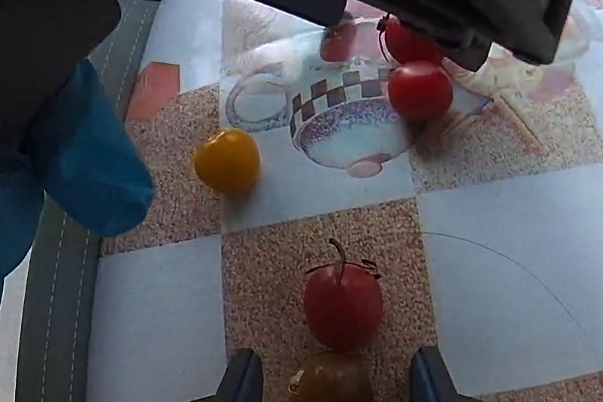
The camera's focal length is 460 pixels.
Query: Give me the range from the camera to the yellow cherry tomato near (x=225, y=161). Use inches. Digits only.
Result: 5.6
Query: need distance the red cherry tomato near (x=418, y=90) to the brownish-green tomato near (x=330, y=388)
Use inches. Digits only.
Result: 3.5
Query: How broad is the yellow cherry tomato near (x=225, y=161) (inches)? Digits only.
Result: 0.9
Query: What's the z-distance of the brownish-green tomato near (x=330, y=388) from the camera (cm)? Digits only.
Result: 11.3
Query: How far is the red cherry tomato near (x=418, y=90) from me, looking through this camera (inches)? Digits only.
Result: 5.2
